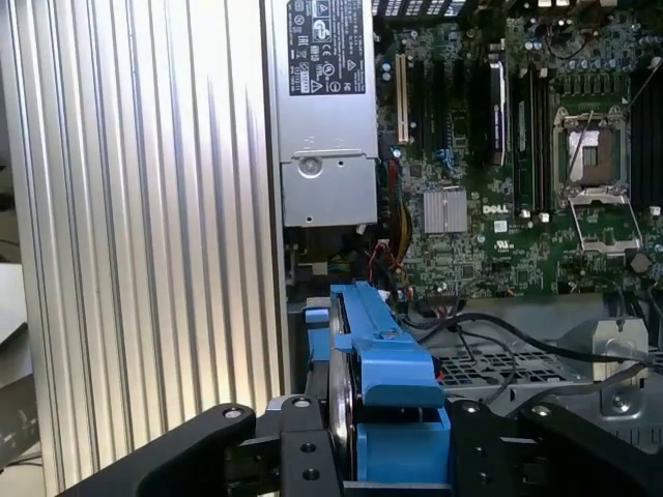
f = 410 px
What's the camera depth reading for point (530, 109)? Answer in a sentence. The distance between the lens and point (530, 109) is 41.0 cm.
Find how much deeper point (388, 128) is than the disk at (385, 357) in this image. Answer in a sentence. In this image, point (388, 128) is behind the disk at (385, 357) by roughly 31.4 cm.
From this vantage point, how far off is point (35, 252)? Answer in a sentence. The camera sees point (35, 252) at a depth of 44.8 cm.
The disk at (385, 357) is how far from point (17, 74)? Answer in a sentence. distance from point (17, 74) to the disk at (385, 357) is roughly 53.8 cm
